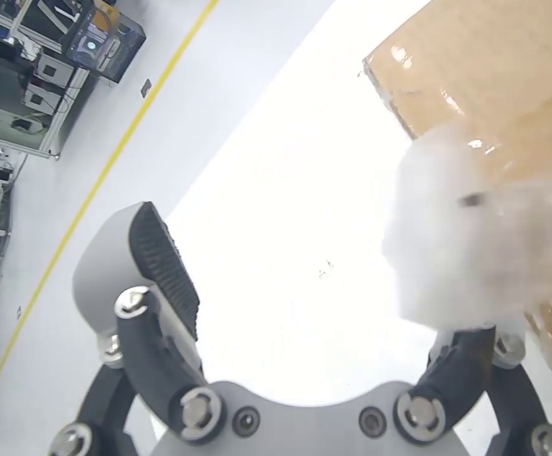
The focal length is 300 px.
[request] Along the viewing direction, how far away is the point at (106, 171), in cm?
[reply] Roughly 234.0 cm
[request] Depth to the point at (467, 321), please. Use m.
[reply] Roughly 0.076 m
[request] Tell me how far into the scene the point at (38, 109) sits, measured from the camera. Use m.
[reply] Roughly 2.817 m
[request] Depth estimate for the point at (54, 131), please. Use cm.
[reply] Roughly 294.8 cm
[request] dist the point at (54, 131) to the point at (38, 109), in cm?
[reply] Roughly 21.7 cm
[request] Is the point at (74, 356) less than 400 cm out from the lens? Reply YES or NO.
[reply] YES
